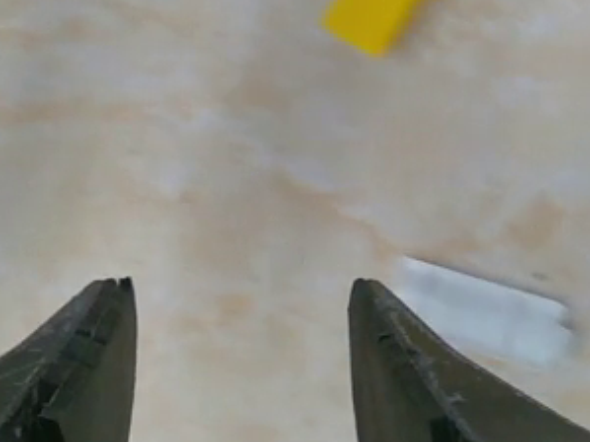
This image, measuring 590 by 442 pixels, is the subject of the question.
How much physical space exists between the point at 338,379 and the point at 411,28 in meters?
0.126

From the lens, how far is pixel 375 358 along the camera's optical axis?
0.114m

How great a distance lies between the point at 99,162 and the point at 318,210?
0.093m

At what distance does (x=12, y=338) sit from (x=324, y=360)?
0.439 ft

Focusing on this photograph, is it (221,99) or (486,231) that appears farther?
(221,99)

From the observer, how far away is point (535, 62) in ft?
0.937

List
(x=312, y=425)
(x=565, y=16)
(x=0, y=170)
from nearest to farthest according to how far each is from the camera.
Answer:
(x=565, y=16) < (x=312, y=425) < (x=0, y=170)

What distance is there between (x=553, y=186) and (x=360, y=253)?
0.069m

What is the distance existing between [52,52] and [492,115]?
179 mm

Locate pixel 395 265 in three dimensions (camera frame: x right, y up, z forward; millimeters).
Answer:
(35, -15, 301)

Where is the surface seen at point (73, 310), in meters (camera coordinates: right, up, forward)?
(-0.032, -0.013, 0.123)

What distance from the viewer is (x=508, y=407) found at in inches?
3.61

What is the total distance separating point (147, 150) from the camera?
0.331m

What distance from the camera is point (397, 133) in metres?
0.300

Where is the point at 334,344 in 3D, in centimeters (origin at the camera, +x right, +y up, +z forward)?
(1.4, -4.4, 30.8)

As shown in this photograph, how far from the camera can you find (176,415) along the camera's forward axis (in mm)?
327

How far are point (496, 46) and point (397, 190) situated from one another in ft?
0.194

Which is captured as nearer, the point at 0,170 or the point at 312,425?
the point at 312,425

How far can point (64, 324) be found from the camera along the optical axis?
0.117 meters

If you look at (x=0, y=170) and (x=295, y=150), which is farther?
(x=0, y=170)

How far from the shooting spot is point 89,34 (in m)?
0.339

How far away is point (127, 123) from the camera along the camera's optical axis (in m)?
0.334

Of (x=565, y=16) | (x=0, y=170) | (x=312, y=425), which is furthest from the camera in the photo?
(x=0, y=170)
